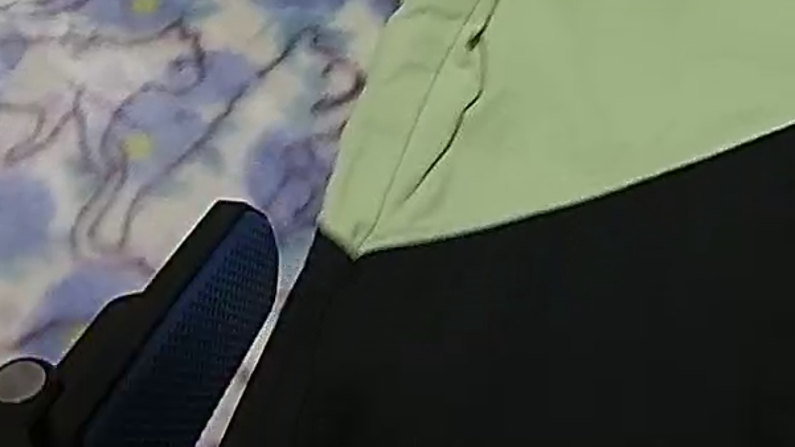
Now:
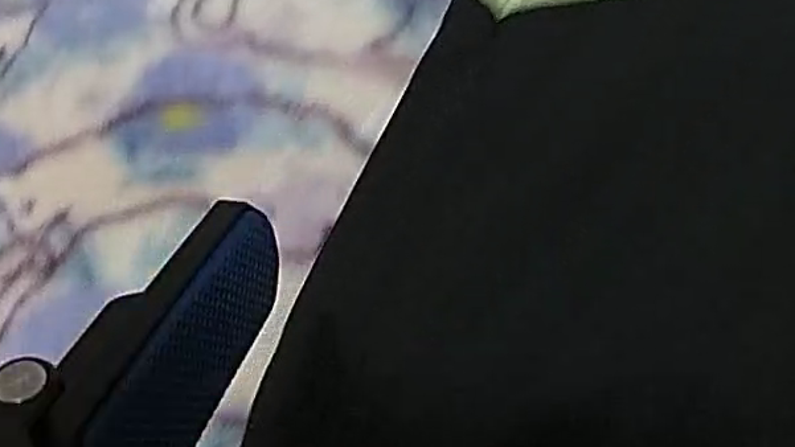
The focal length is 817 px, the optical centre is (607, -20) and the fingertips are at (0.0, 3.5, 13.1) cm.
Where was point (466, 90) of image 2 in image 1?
[329, 327]
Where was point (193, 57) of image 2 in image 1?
[91, 278]
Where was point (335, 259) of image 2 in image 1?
out of view
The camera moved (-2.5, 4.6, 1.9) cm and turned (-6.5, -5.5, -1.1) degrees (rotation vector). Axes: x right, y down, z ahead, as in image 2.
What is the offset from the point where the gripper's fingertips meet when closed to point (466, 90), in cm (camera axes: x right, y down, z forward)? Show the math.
In image 1: (329, 327)
Lens distortion: too large to triangulate
Depth by eye: about 20.9 cm
Right of the camera = (x - centre x) * depth / focal length = (466 - 607) * 20.9 / 817 = -3.6 cm
Down from the camera = (y - centre y) * depth / focal length = (90 - (-20)) * 20.9 / 817 = 2.8 cm
Offset = (right, down, depth) - fingertips = (-3.6, 2.8, 20.9) - (0.0, 3.5, 13.1) = (-3.6, -0.7, 7.8) cm
Between the fingers? no
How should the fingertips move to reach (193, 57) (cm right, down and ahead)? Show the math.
In image 1: (91, 278)
Lens distortion: too large to triangulate
Depth by eye: about 22.3 cm
Right of the camera: about -12.5 cm
Down from the camera: about 2.3 cm
Offset = (right, down, depth) - fingertips = (-12.5, 2.3, 22.3) - (0.0, 3.5, 13.1) = (-12.5, -1.2, 9.2) cm
Between the fingers? no
